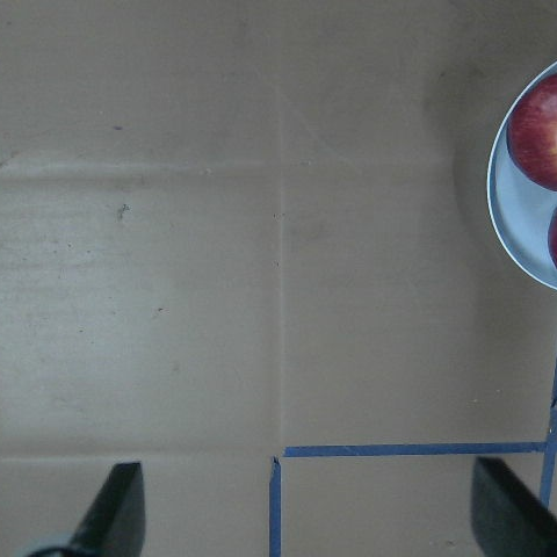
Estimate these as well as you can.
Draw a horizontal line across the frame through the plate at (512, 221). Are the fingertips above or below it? Below
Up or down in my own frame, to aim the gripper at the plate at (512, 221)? Up
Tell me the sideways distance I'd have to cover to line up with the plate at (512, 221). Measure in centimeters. Right 17.5 centimeters
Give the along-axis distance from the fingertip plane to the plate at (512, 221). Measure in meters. 0.255 meters
